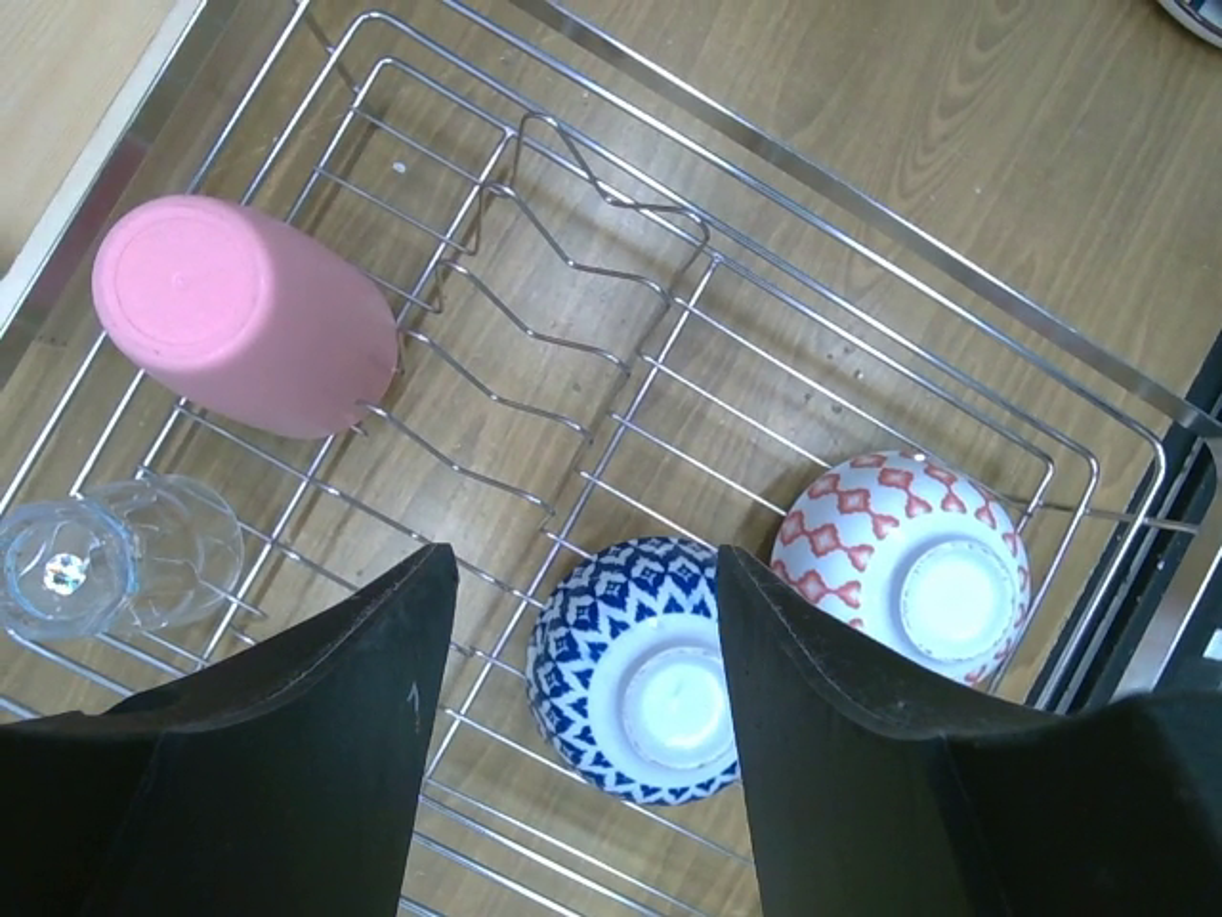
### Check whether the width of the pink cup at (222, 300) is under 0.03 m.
No

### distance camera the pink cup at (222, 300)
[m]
It's roughly 0.215 m from the lens.

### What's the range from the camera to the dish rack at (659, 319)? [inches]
14.2 in.

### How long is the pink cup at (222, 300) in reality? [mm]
Estimated 115 mm.

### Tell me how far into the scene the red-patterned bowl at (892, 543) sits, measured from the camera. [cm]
I'd estimate 30.1 cm.

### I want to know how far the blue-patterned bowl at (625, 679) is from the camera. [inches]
The blue-patterned bowl at (625, 679) sits about 11.3 in away.

